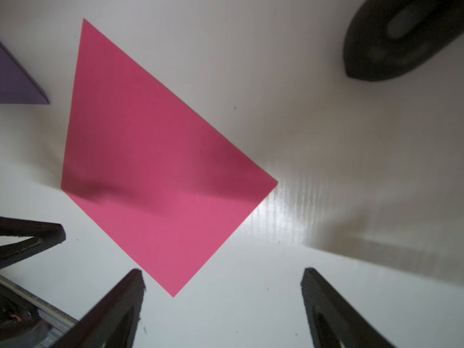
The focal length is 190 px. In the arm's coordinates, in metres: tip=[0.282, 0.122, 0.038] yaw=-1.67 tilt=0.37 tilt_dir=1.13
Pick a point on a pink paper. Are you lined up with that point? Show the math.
Pink paper: at (166, 185)
Spot straight below the gripper: (238, 239)
Offset right in the picture ≈ -0.049 m
Offset up in the picture ≈ 0.027 m
Picture right, in the arm's axes = (cos(yaw), sin(yaw)) = (cos(-1.67), sin(-1.67)) = (-0.099, -0.995)
Picture up, in the arm's axes = (-sin(yaw), cos(yaw)) = (0.995, -0.099)
Move = offset right × picture right + offset up × picture up = -0.049 × (-0.099, -0.995) + 0.027 × (0.995, -0.099) = (0.032, 0.046) m
Target = tip + move = (0.282, 0.122) + (0.032, 0.046) = (0.314, 0.168) m
Distance to move = √(0.032² + 0.046²) = 0.056 m
Lined up (within 0.02 m)? 0.056 ≥ 0.02, so no
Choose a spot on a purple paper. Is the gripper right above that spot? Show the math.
Purple paper: at (4, 88)
Spot straight below the gripper: (238, 239)
Offset right in the picture ≈ -0.180 m
Offset up in the picture ≈ 0.085 m
Picture right, in the arm's axes = (cos(yaw), sin(yaw)) = (cos(-1.67), sin(-1.67)) = (-0.099, -0.995)
Picture up, in the arm's axes = (-sin(yaw), cos(yaw)) = (0.995, -0.099)
Move = offset right × picture right + offset up × picture up = -0.180 × (-0.099, -0.995) + 0.085 × (0.995, -0.099) = (0.102, 0.171) m
Target = tip + move = (0.282, 0.122) + (0.102, 0.171) = (0.384, 0.293) m
Distance to move = √(0.102² + 0.171²) = 0.199 m
Lined up (within 0.02 m)? 0.199 ≥ 0.02, so no
